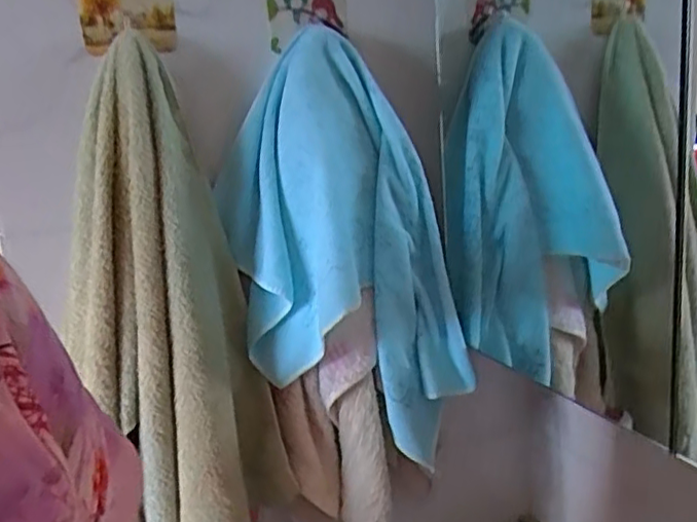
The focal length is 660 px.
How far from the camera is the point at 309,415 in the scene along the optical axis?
2.008 ft

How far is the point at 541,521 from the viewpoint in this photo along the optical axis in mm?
807

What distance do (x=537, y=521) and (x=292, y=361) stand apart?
42.9 centimetres

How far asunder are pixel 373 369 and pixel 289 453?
0.11 metres

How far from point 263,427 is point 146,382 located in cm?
12.8

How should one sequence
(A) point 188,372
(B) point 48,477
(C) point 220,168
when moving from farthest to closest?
(C) point 220,168, (A) point 188,372, (B) point 48,477

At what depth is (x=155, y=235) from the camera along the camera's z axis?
53.2cm

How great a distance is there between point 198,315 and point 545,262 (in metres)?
0.36

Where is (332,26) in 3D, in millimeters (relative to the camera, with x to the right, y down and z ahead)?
(-15, -223, 630)

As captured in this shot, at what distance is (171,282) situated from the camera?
53.4 cm

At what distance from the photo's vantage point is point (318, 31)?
62.8 centimetres

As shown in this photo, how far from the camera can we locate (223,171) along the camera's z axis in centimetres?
59.7

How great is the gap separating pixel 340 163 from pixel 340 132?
0.04 meters

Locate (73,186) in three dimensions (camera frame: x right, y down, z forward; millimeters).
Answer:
(-230, -62, 557)

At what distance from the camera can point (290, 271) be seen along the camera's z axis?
1.923 feet

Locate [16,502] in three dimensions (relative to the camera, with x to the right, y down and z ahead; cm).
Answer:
(-10.2, 7.5, 20.5)

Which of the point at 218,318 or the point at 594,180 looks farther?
the point at 594,180

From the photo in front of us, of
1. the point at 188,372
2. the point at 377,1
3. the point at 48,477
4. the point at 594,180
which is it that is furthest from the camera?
the point at 377,1

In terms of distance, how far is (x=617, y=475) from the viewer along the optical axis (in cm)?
72.8

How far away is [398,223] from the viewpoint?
61.6 centimetres

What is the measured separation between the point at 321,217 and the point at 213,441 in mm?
205

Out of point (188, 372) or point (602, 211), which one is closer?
point (188, 372)
